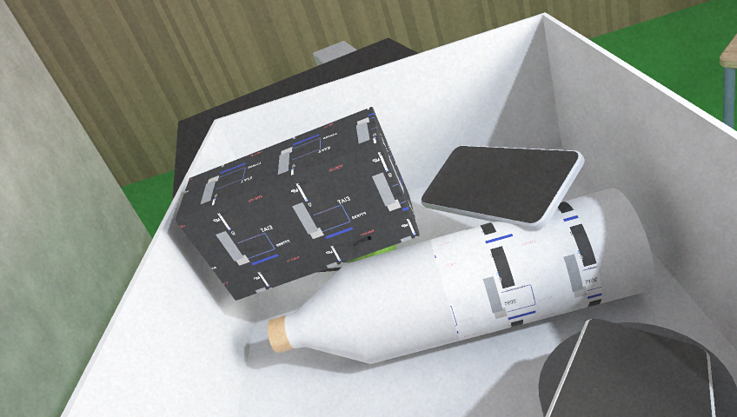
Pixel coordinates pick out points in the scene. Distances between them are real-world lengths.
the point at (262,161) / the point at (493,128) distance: 0.334 metres
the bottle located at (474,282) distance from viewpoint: 0.428 metres
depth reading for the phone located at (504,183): 0.480 metres
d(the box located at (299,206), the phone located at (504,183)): 0.178 metres
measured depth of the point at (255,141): 0.676 metres
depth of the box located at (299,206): 0.438 metres
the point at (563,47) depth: 0.577 metres
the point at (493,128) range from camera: 0.682 metres
